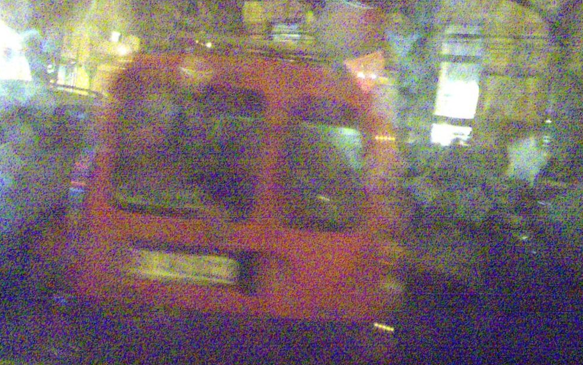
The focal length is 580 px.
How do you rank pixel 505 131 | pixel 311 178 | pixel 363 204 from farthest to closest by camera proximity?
pixel 505 131 → pixel 311 178 → pixel 363 204

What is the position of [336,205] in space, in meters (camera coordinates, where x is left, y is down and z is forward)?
(-0.23, 0.11, 2.96)

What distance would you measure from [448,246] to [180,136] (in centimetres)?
548

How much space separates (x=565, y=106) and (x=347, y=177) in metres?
6.14

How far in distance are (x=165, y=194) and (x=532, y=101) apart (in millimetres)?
9386

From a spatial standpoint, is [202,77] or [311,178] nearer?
[202,77]

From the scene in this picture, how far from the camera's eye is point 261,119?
8.34 ft

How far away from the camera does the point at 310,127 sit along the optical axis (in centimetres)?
252

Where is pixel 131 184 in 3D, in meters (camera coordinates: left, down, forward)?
(0.73, 0.01, 2.82)

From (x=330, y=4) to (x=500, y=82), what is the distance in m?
9.57

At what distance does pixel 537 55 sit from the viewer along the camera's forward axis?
1065cm

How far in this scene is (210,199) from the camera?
299cm

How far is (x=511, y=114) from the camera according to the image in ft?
36.2

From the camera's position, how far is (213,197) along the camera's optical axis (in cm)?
295

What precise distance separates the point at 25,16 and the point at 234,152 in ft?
39.0

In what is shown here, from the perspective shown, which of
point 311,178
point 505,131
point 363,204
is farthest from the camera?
point 505,131

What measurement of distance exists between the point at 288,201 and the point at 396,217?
479 mm

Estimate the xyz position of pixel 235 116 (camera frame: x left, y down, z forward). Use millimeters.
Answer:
(234, -277, 2546)

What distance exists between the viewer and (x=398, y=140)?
2.54 m

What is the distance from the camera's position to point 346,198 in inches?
106

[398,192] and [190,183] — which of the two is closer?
[398,192]

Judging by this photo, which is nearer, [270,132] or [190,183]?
[270,132]

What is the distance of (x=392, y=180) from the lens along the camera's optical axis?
2.52m
